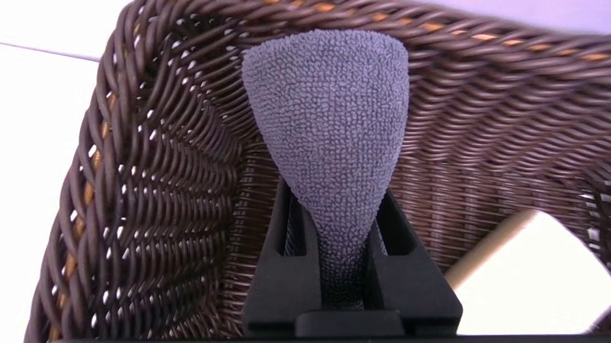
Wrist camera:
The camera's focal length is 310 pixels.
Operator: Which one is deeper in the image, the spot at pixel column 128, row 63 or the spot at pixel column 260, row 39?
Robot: the spot at pixel column 260, row 39
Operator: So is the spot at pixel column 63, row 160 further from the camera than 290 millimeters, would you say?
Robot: no
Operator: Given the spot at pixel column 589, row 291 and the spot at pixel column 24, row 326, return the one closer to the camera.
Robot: the spot at pixel column 589, row 291
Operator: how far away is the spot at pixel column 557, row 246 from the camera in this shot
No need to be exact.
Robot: 169 millimeters
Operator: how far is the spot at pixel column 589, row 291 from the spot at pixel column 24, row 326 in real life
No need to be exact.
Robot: 336 millimeters
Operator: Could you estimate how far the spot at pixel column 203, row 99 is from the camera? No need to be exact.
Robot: 155 millimeters
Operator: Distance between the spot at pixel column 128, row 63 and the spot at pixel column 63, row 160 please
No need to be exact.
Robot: 152 millimeters
